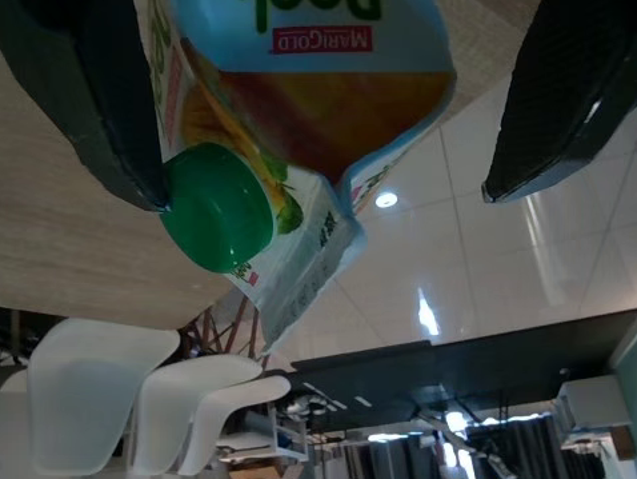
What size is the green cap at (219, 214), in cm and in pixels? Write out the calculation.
True span: about 2.8 cm
Edges: (178, 154), (249, 259)
Apparent span = sqrt((249 - 178)^2 + (259 - 154)^2) = 127 px
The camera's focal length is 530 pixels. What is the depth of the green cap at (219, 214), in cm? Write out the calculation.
Depth = focal length * true span / apparent span = 530 * 2.8 / 127 = 11.7 cm
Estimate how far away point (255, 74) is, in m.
0.108
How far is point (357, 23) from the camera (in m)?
0.109
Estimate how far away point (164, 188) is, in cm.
10.6
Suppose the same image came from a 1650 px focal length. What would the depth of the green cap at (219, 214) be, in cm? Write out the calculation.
Depth = focal length * true span / apparent span = 1650 * 2.8 / 127 = 36.4 cm
